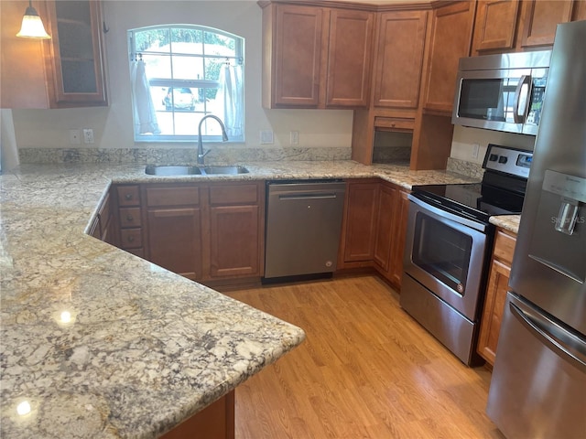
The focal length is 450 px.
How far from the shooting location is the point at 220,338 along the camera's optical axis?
1.03 metres

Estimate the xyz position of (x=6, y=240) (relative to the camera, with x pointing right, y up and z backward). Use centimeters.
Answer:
(-107, -8, -167)

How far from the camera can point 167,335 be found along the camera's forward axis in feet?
3.41

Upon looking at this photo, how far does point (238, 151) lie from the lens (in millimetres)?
3686

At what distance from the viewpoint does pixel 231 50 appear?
11.8 ft

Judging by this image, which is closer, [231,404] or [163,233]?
[231,404]

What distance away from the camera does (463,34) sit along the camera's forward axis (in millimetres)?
2918

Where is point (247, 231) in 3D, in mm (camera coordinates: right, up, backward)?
(-334, -91, -3299)

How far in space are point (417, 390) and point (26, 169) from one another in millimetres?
2872

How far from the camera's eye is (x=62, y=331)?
3.42 feet

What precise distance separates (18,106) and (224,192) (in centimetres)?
136

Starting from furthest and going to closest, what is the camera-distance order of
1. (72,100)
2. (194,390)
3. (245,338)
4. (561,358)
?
(72,100) > (561,358) > (245,338) > (194,390)

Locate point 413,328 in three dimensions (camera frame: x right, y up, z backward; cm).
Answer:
(79, -71, -292)

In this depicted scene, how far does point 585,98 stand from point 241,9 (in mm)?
2627

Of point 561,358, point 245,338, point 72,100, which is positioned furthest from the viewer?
point 72,100

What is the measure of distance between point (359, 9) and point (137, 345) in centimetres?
312

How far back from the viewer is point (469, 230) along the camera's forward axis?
7.87ft

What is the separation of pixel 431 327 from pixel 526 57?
163 centimetres

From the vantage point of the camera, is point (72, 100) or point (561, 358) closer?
point (561, 358)

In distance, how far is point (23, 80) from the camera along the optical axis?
2.69 meters

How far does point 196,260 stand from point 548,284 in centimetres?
228

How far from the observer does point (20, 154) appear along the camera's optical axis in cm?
324

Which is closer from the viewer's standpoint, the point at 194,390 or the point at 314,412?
the point at 194,390
